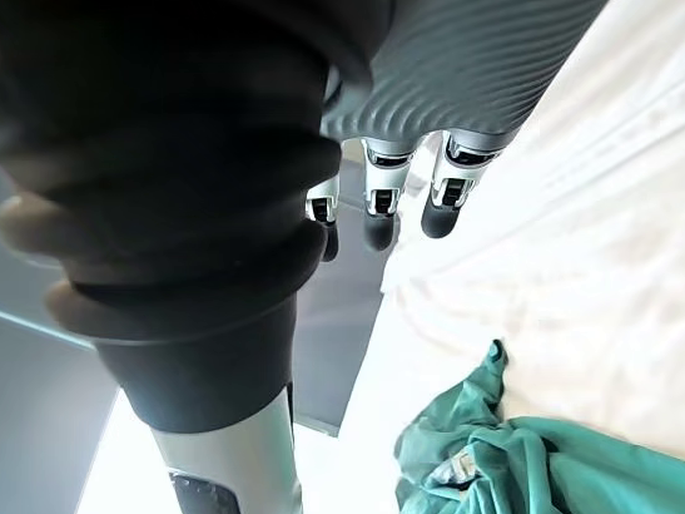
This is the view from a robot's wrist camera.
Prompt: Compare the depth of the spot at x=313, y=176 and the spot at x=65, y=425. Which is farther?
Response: the spot at x=65, y=425

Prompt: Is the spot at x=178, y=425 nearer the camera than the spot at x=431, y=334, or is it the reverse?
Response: the spot at x=178, y=425

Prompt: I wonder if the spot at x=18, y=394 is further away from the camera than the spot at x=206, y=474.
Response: yes

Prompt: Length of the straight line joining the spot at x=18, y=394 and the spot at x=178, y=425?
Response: 82.0 in

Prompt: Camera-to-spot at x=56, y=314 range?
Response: 2.5 in

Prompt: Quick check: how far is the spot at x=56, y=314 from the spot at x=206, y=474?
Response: 1.6 in

